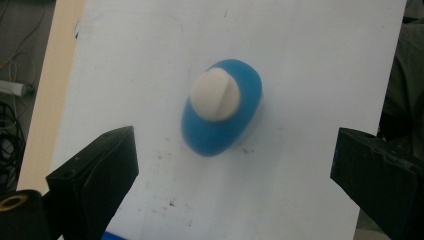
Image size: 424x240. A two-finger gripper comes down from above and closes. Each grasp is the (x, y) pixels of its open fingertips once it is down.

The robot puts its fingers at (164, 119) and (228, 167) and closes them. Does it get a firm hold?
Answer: No

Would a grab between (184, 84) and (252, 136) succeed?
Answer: Yes

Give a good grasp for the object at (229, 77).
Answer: [[185, 86], [252, 132]]

